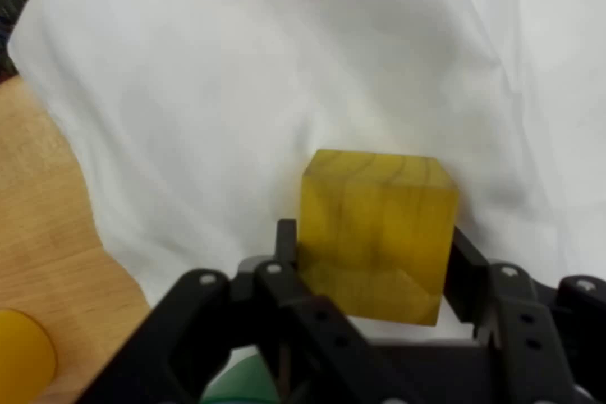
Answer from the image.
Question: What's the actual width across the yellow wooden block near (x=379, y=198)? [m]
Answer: roughly 0.053 m

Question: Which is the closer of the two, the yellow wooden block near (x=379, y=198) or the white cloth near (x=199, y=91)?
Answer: Closer: the yellow wooden block

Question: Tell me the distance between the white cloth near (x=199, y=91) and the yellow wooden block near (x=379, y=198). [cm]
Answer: I get 9.7 cm.

